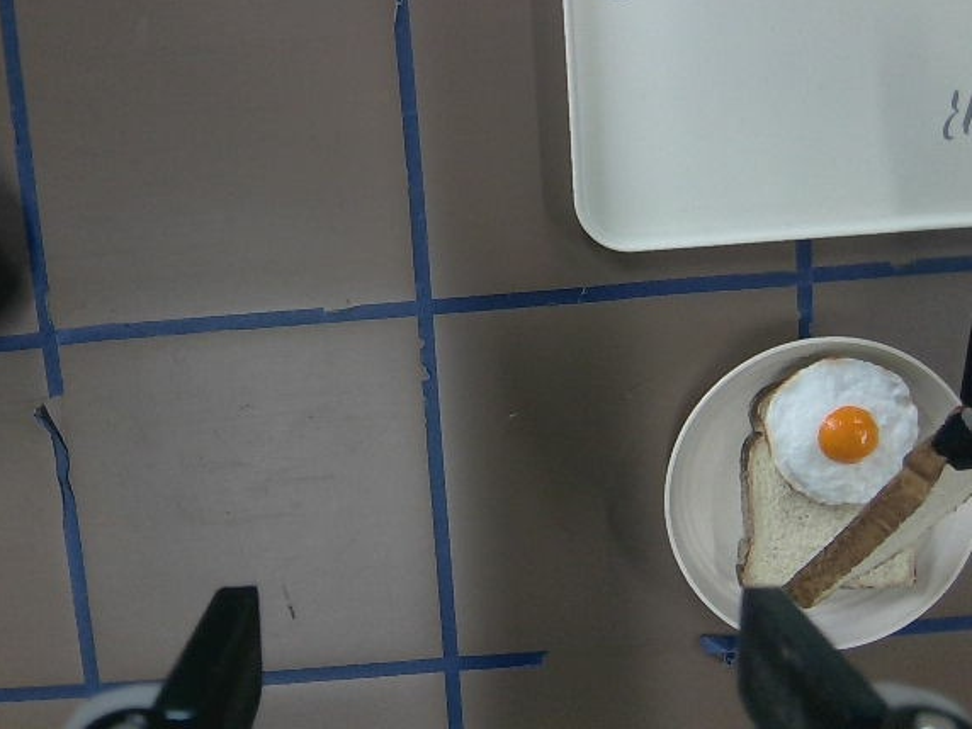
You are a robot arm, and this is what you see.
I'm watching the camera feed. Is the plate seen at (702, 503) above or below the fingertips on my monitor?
The plate seen at (702, 503) appears above the fingertips in the frame.
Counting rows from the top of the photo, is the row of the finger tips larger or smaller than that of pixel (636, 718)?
The row number is smaller for the finger tips.
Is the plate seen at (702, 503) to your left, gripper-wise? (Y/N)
N.
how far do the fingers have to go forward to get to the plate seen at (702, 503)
Around 0.340 metres to go.
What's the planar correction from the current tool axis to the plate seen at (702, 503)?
Shift 0.162 metres to the right and 0.095 metres down.
